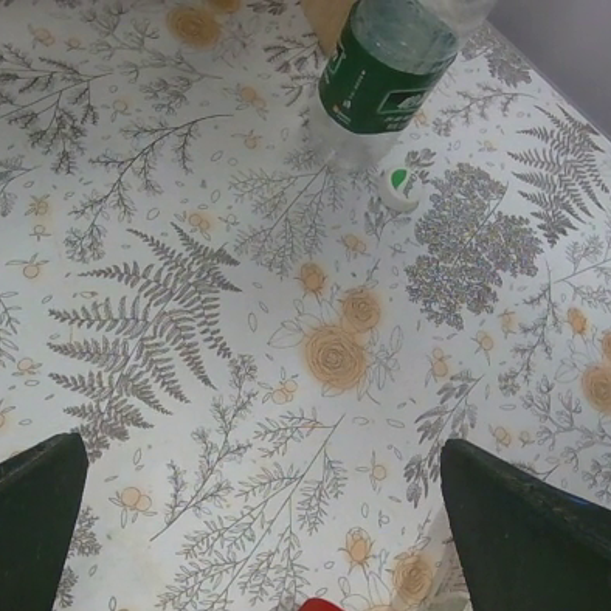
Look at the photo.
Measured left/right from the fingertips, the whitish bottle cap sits 9.6 centimeters to the right.
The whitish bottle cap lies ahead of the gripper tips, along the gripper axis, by 30.1 centimeters.
